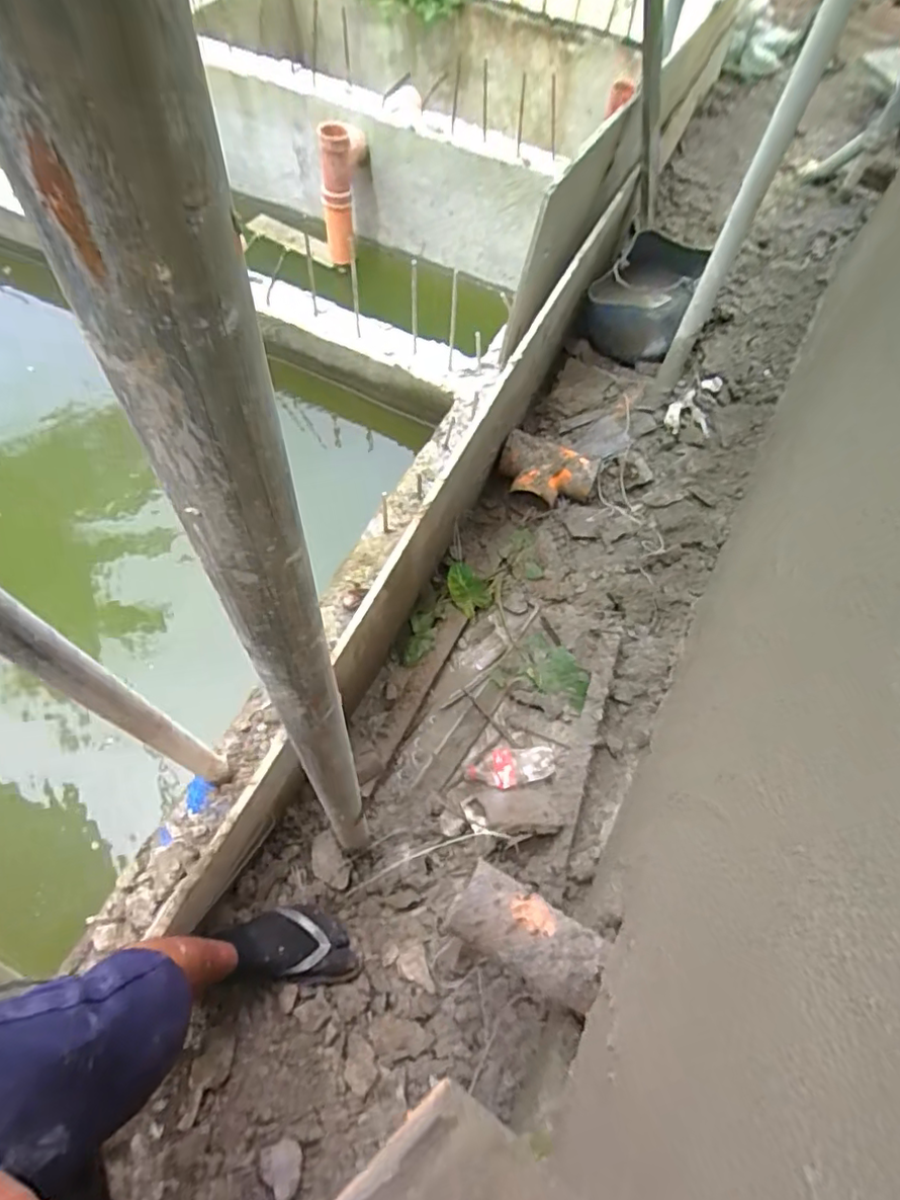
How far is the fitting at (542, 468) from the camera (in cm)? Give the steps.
Opposite edges: (501, 453), (593, 490)
Actual size ≈ 24.9 cm
Apparent size = sqrt((593 - 501)^2 + (490 - 453)^2) = 99 px
Focal length ≈ 610 px
Distance = focal length * actual size / apparent size = 610 * 24.9 / 99 = 153.4 cm
